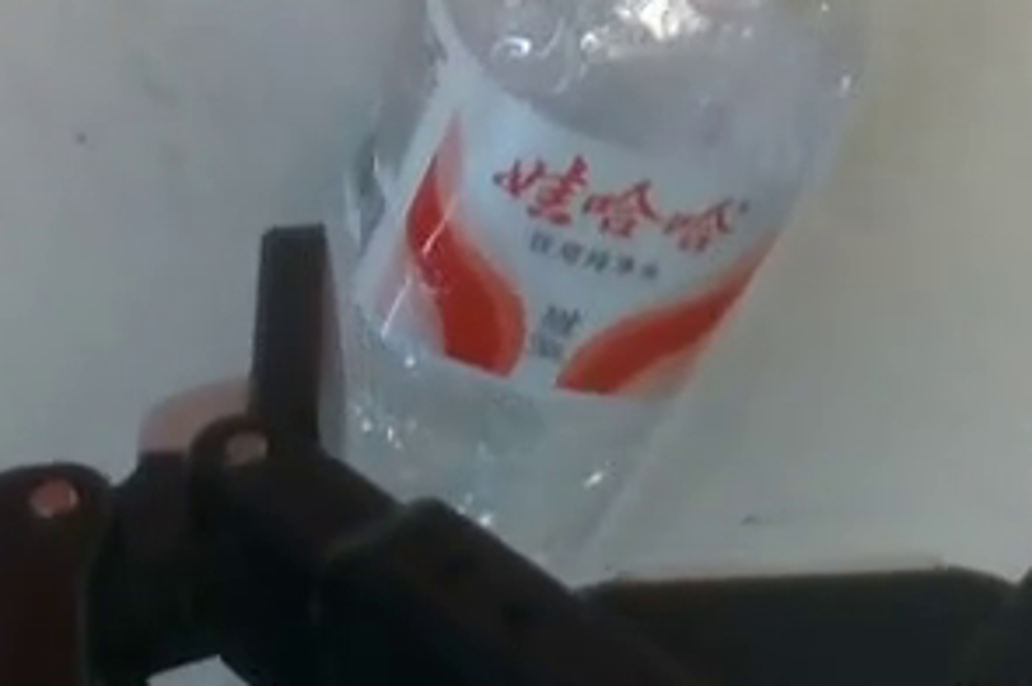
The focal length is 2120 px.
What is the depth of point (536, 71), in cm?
29.3
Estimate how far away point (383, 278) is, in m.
0.322
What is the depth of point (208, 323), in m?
0.395
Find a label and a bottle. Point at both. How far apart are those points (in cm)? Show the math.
Label: at (540, 253), depth ≈ 30.9 cm
Bottle: at (620, 96), depth ≈ 29.3 cm
Difference across the image ≈ 2.2 cm
Depth difference = 30.9 − 29.3 = 1.6 cm
Distance = √(difference across the image² + depth difference²) = √(2.2² + 1.6²) = 2.7 cm
